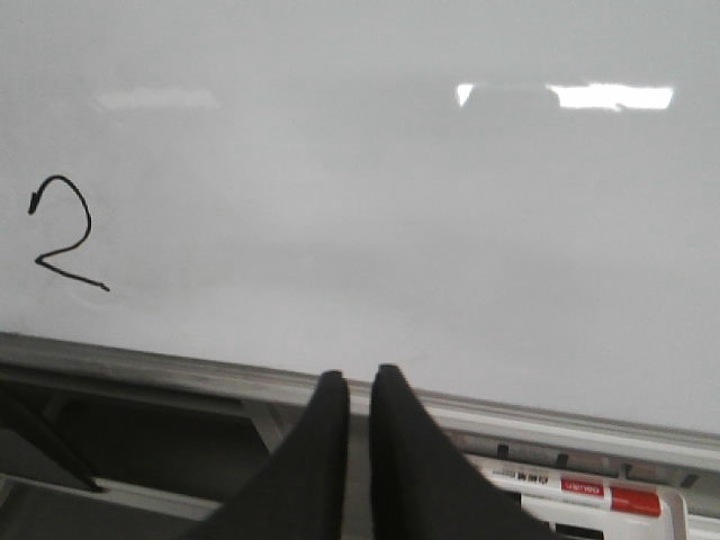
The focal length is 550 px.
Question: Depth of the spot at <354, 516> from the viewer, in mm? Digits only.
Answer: 553

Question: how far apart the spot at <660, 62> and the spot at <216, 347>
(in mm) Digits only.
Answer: 258

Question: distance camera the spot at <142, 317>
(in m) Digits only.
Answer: 0.325

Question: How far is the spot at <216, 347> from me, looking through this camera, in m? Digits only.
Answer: 0.318

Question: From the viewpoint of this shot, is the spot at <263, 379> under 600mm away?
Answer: yep

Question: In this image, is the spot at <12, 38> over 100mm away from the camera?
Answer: yep

